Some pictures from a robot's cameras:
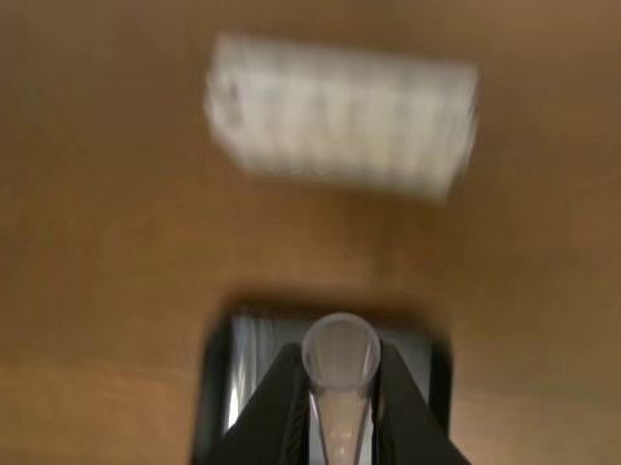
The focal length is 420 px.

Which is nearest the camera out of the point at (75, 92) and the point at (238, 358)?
The point at (238, 358).

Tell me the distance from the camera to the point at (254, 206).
Approx. 392 millimeters.

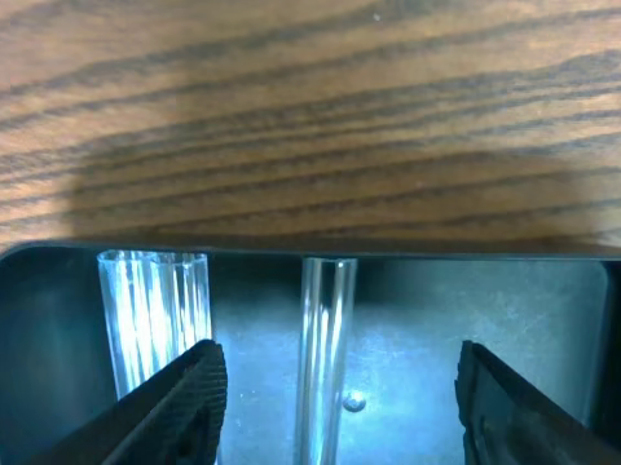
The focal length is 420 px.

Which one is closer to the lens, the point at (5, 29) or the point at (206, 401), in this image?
The point at (206, 401).

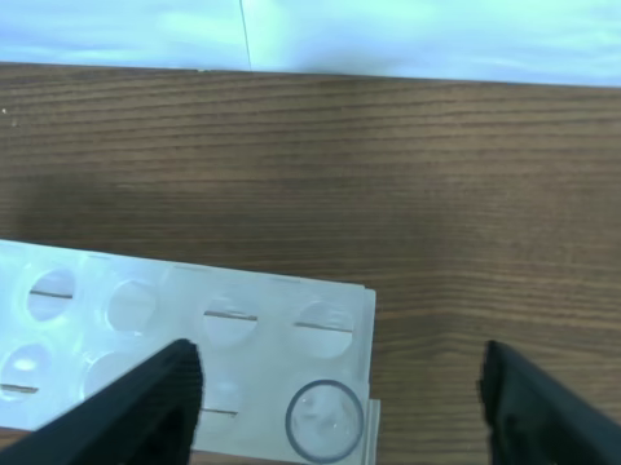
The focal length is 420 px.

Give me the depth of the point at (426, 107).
Approx. 275 millimeters.

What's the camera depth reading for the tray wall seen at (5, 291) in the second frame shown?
Approx. 112 millimeters.

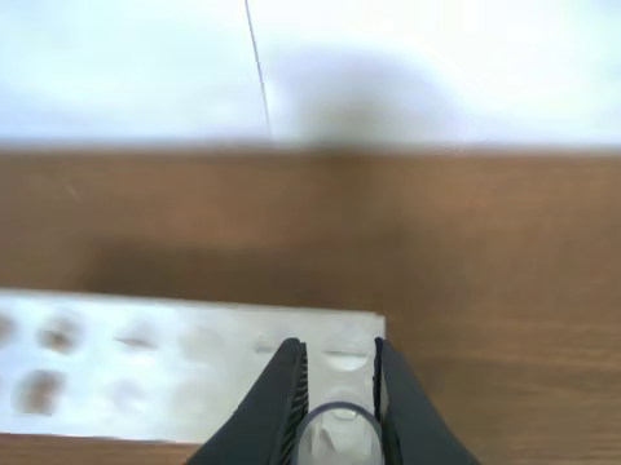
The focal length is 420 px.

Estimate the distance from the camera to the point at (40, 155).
Approx. 342 millimeters.

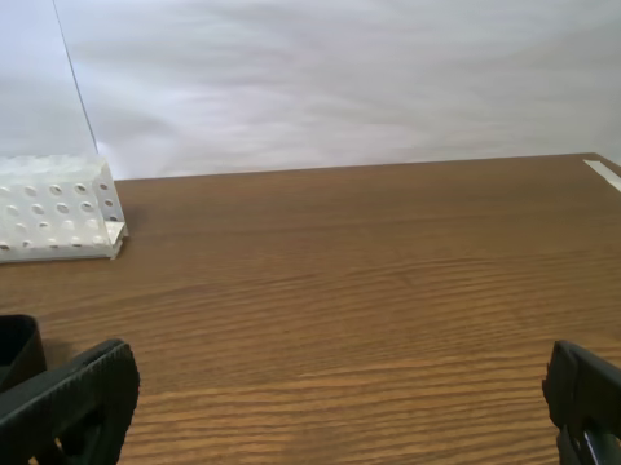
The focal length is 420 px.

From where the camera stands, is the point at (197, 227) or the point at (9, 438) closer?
The point at (9, 438).

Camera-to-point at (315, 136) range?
Approx. 613 millimeters.

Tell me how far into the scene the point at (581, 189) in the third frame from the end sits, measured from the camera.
Approx. 253 millimeters.

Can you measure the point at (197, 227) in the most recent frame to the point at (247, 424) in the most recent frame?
Approx. 270 millimeters.

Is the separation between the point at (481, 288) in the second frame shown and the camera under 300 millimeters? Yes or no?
Yes.

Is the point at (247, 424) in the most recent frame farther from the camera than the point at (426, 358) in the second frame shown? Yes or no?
Yes.

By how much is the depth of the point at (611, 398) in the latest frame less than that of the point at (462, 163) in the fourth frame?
253 millimeters.

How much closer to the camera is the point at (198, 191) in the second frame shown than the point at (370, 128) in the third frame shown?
129 millimeters.

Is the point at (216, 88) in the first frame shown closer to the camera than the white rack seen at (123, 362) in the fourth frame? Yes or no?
No.

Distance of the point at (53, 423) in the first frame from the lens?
Approx. 379 millimeters.

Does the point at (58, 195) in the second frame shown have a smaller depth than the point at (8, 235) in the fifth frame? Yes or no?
Yes.

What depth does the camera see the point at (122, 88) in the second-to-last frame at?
Approx. 287 millimeters.

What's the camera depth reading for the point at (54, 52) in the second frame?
Approx. 140 millimeters.

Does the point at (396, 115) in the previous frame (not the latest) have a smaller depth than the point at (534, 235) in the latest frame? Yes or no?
Yes.

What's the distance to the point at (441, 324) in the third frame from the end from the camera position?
Approx. 224 millimeters.

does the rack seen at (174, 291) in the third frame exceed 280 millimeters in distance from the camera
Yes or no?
No.

